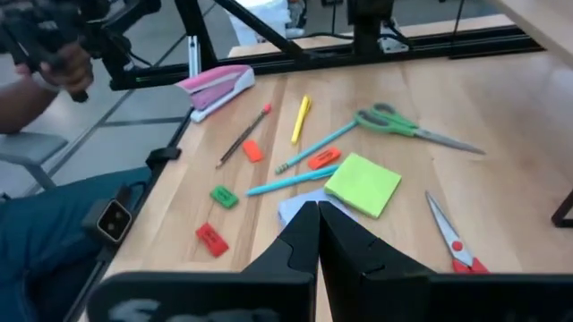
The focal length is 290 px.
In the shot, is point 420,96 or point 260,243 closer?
point 260,243

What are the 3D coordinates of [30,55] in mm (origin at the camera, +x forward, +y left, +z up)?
(486, 435, 181)

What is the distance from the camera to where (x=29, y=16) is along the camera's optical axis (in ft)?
1.532

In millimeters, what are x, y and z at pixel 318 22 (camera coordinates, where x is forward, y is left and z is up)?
(2951, -313, 1429)

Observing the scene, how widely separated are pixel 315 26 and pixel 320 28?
92 mm

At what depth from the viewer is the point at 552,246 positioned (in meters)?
0.290

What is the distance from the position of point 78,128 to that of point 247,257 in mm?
2567

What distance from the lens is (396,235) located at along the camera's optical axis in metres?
0.327

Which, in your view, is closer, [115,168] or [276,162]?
[276,162]

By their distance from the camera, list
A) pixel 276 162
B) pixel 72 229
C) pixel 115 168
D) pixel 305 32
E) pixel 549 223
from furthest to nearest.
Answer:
pixel 305 32
pixel 115 168
pixel 72 229
pixel 276 162
pixel 549 223

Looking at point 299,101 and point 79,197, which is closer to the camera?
point 299,101

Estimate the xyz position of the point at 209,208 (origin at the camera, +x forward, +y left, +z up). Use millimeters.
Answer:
(402, 109, -64)

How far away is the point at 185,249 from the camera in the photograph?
1.184 ft

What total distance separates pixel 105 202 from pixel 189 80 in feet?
0.862

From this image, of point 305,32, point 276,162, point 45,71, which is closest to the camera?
point 276,162

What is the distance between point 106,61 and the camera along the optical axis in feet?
2.274

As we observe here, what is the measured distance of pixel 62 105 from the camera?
263.6cm

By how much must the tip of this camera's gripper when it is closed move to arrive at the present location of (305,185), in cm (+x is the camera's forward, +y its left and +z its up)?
(29.5, -1.5, -1.4)

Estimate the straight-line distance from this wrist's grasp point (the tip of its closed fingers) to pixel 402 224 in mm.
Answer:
264

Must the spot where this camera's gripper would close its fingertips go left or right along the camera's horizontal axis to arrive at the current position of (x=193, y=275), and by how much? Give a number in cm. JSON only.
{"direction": "left", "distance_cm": 2.2}

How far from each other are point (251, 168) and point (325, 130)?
0.140 meters

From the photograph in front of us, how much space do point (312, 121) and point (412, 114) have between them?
16.6 centimetres

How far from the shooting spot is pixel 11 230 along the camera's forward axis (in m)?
0.622

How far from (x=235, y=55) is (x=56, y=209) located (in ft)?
1.829

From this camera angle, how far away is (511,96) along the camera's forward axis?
0.468 metres

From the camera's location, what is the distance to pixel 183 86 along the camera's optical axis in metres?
0.520

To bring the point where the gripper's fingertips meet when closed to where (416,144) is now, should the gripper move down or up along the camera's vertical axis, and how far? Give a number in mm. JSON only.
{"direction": "up", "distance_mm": 45}
